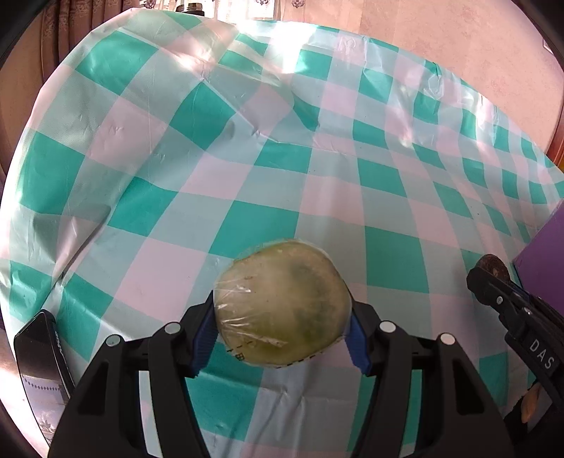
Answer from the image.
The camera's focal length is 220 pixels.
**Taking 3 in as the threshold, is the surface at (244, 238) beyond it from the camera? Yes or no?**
yes

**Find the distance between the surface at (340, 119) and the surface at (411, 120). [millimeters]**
Just about 144 mm.

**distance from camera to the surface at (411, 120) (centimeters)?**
30.2 cm, roughly.

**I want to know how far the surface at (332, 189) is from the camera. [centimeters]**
It's 20.0 cm away.

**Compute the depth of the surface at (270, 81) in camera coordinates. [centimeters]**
The camera is 22.9 cm from the surface at (270, 81).

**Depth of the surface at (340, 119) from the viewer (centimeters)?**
Maybe 29.9 cm.

